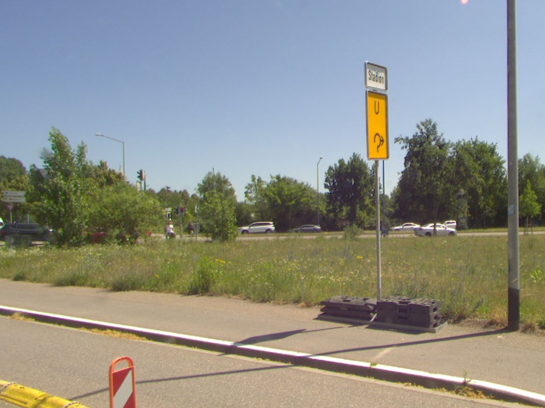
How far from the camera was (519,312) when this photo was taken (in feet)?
19.5

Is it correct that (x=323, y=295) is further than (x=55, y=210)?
No

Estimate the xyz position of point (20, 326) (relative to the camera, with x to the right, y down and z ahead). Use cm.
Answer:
(-386, 185, 829)

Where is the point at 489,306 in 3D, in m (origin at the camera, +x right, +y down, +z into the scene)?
(3.34, 1.52, 7.14)

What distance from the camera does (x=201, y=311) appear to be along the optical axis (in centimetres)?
836

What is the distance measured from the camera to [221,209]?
32658 millimetres

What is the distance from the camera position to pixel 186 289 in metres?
10.5

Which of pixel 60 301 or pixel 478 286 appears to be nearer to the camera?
pixel 478 286

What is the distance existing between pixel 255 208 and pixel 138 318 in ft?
212

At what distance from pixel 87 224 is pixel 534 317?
23.5 meters

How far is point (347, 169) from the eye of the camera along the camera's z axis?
67.7 metres

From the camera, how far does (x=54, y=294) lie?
1113 centimetres

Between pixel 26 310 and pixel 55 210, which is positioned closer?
pixel 26 310

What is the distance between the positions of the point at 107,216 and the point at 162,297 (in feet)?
59.4

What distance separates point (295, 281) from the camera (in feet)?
31.7

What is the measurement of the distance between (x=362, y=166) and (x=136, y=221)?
4360cm

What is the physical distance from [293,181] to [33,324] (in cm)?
6580

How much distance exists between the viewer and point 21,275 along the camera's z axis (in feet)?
46.8

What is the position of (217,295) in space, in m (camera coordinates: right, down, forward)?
(-1.02, 1.71, 9.69)

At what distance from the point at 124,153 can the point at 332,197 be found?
2946 centimetres

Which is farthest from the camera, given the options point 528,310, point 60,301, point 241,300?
point 60,301

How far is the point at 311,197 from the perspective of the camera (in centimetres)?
7527

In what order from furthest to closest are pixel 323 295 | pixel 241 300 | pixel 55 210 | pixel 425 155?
pixel 425 155
pixel 55 210
pixel 241 300
pixel 323 295
